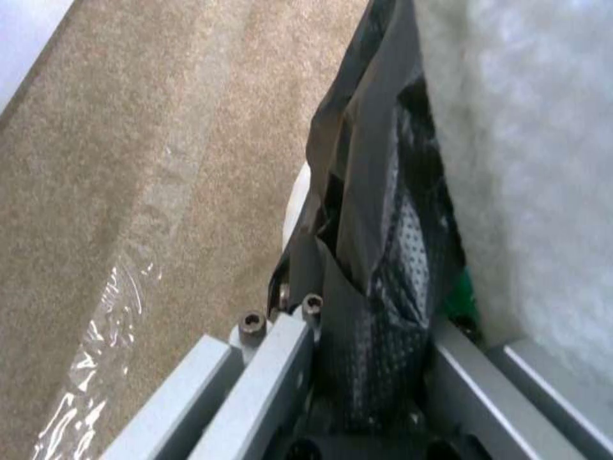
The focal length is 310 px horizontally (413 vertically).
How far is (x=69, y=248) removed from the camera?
32.5cm

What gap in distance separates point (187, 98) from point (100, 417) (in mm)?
298

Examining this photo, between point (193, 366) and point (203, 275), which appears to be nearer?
point (193, 366)

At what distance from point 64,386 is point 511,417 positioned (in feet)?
1.187

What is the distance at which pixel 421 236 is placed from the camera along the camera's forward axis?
7.4 centimetres

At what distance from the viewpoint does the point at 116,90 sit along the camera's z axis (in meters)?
0.391

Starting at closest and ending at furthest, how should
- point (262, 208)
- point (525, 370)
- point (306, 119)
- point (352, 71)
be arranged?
point (525, 370), point (352, 71), point (262, 208), point (306, 119)

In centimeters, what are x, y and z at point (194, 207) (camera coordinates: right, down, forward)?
(-13.6, -1.9, 38.1)

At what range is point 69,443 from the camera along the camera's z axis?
0.280 metres

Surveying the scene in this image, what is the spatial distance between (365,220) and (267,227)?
0.332m

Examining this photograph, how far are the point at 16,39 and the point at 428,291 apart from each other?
442mm

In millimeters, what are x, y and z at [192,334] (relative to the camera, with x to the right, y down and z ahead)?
(-123, 86, 338)

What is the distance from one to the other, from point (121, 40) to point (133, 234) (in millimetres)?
210

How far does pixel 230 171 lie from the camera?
16.16 inches

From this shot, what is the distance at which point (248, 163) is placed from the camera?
1.387 feet

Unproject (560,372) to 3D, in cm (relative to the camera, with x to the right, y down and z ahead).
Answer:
(5.8, 2.5, 7.1)

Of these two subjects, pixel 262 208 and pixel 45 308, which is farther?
pixel 262 208

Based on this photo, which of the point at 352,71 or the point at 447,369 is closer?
the point at 447,369

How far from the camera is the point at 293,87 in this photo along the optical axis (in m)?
0.489

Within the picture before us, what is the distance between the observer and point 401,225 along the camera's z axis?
0.073 metres

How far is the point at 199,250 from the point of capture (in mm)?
368

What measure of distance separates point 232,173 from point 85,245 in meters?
0.175

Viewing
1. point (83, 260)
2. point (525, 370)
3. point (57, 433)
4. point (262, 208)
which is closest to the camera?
point (525, 370)
